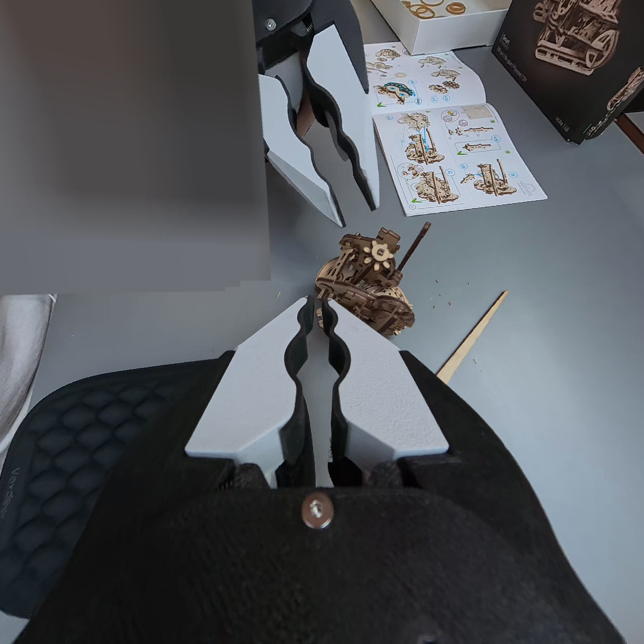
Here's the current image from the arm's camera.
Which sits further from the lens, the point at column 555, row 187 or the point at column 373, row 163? point at column 555, row 187
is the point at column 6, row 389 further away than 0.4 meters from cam no
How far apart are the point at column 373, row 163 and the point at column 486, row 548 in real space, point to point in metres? 0.189
